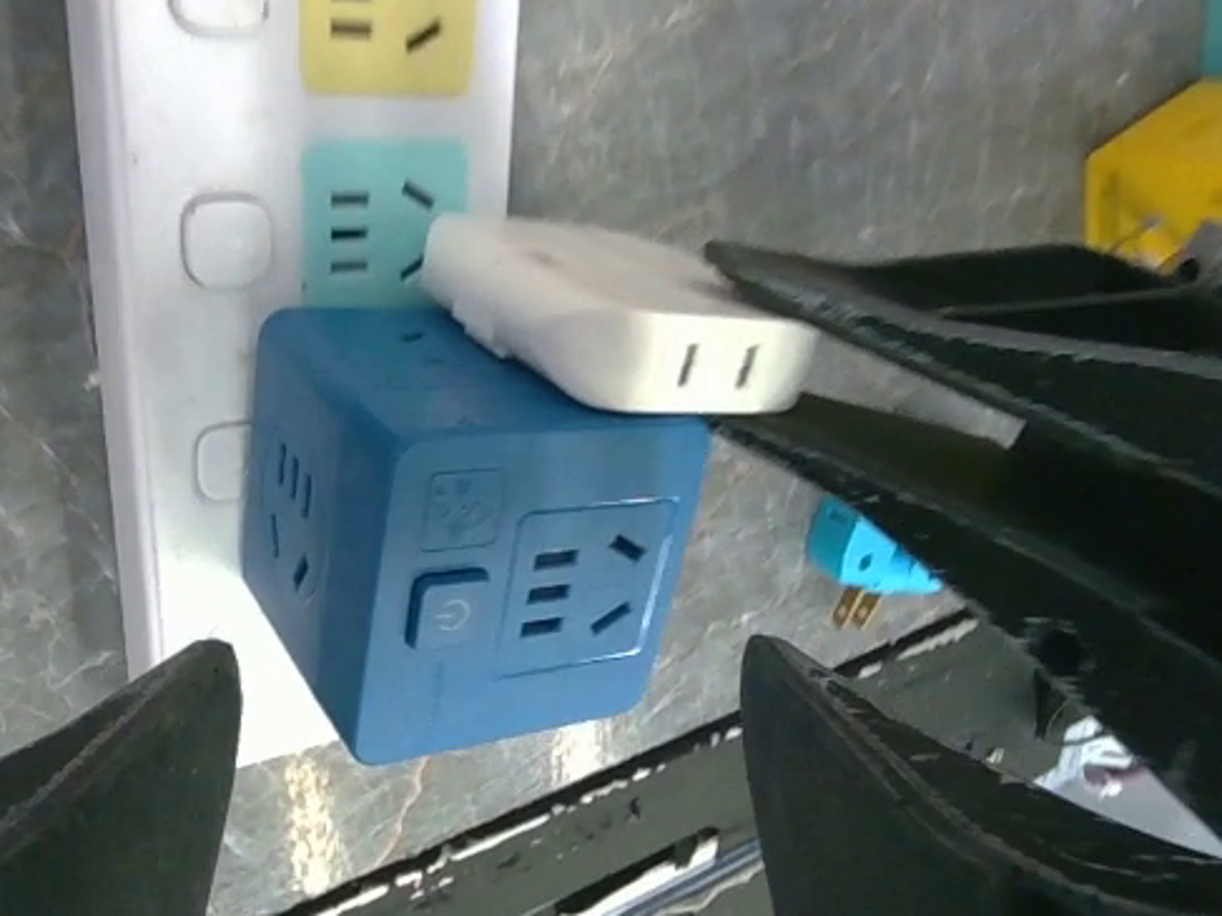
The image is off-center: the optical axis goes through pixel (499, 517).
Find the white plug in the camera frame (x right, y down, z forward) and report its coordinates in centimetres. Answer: [1.8, -3.1, 16.5]
